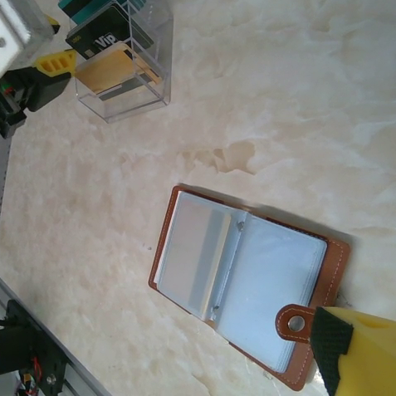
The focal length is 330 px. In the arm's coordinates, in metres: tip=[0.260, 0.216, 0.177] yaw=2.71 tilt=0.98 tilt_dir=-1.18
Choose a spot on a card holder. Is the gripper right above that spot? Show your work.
Card holder: at (244, 283)
Spot straight below the gripper: (340, 282)
Error right in the image ≈ -0.064 m
Error up in the image ≈ -0.004 m
Image right, in the arm's axes = (cos(yaw), sin(yaw)) = (cos(2.71), sin(2.71)) = (-0.908, 0.418)
Image up, in the arm's axes = (-sin(yaw), cos(yaw)) = (-0.418, -0.908)
Move = error right × image right + error up × image up = -0.064 × (-0.908, 0.418) + (-0.004) × (-0.418, -0.908) = (0.060, -0.023) m
Target = tip + move = (0.260, 0.216) + (0.060, -0.023) = (0.320, 0.193) m
Length of the move = √(0.060² + (-0.023)²) = 0.064 m
Lined up (within 0.02 m)? 0.064 ≥ 0.02, so no
